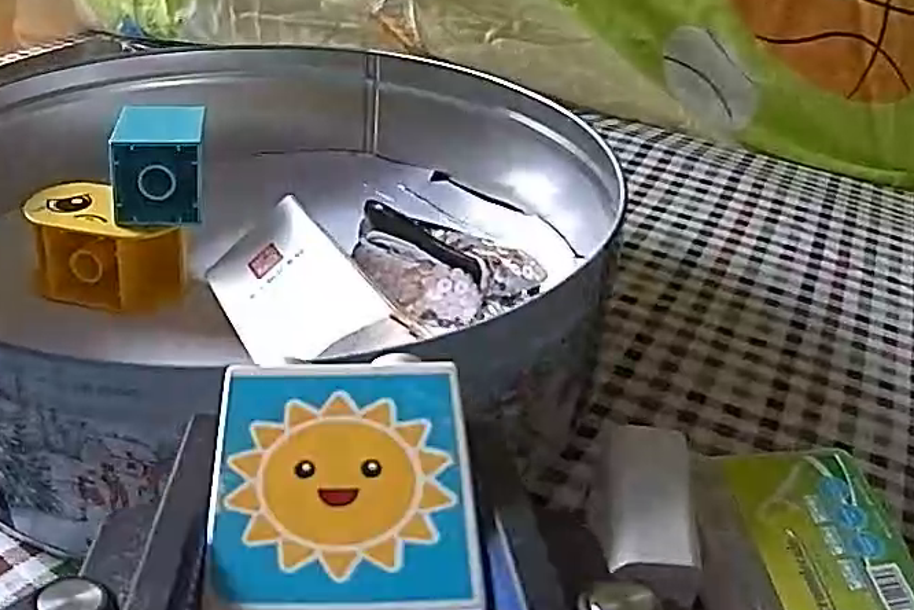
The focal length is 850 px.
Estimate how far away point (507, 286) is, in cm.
27.2
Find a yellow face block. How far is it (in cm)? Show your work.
Location: (103, 246)
Edge pixels: (103, 184), (103, 311)
Apparent span = 311 - 184 = 127 px
Physical span: about 4.7 cm
Distance = focal length * physical span / apparent span = 850 * 4.7 / 127 = 31.5 cm
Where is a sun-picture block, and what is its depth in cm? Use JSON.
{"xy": [343, 493], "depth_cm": 9.5}
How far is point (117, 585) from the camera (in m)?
0.079
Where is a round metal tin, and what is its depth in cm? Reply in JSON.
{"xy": [54, 433], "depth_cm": 17.6}
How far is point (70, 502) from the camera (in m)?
0.187
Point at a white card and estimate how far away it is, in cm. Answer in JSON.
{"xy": [302, 287], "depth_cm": 25.0}
